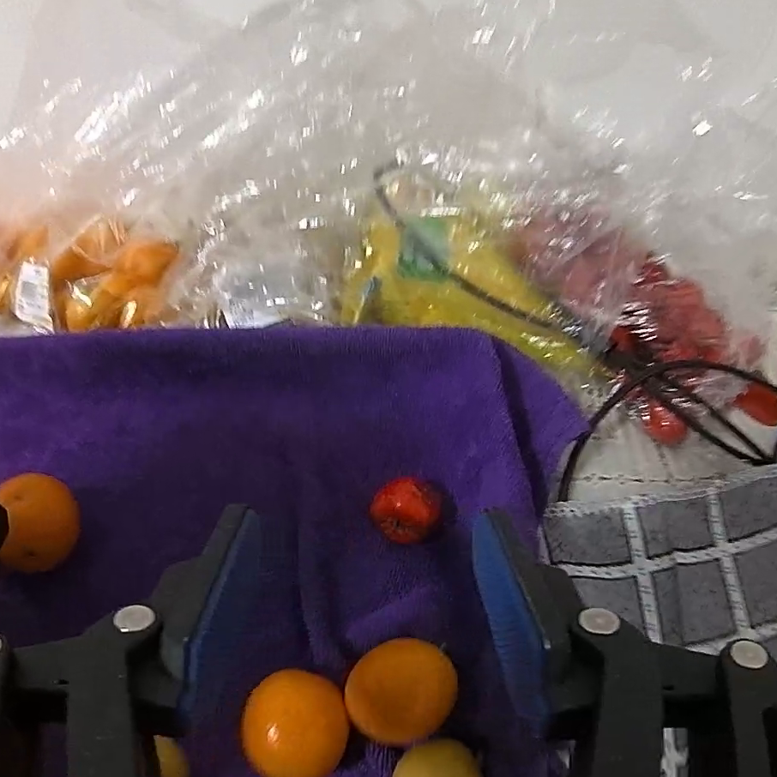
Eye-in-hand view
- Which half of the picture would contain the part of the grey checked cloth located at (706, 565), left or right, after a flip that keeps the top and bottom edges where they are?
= left
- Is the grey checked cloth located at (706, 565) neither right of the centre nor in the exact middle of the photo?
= no
